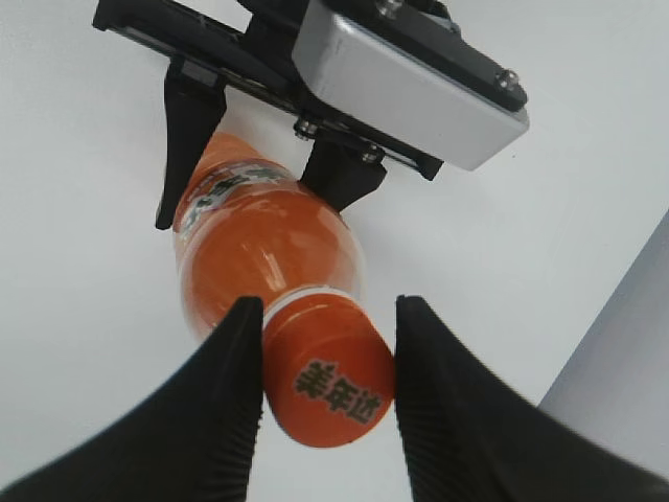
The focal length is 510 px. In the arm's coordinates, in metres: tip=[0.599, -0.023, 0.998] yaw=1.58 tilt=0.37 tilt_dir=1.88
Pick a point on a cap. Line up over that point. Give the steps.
Cap: at (329, 383)
Where the gripper would land: (331, 339)
Error right in the picture ≈ -0.007 m
Error up in the picture ≈ 0.001 m
Picture right, in the arm's axes = (cos(yaw), sin(yaw)) = (cos(1.58), sin(1.58)) = (-0.009, 1.000)
Picture up, in the arm's axes = (-sin(yaw), cos(yaw)) = (-1.000, -0.009)
Move = error right · picture right + error up · picture up = -0.007 · (-0.009, 1.000) + 0.001 · (-1.000, -0.009) = (-0.001, -0.007) m
Goal = tip + move = (0.599, -0.023) + (-0.001, -0.007) = (0.598, -0.030) m
Distance to move = √((-0.001)² + (-0.007)²) = 0.007 m
Already lined up (within 0.02 m)? 0.007 < 0.02, so yes
